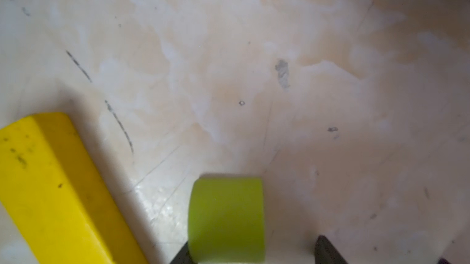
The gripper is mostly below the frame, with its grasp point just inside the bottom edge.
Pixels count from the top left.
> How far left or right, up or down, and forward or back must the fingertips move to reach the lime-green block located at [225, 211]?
0.4 inches to the left, 1.0 inches up and 0.0 inches back.
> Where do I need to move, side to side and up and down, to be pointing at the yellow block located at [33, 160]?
Correction is 3.3 inches to the left and 1.8 inches up.
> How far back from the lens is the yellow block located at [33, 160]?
Around 3.1 inches.
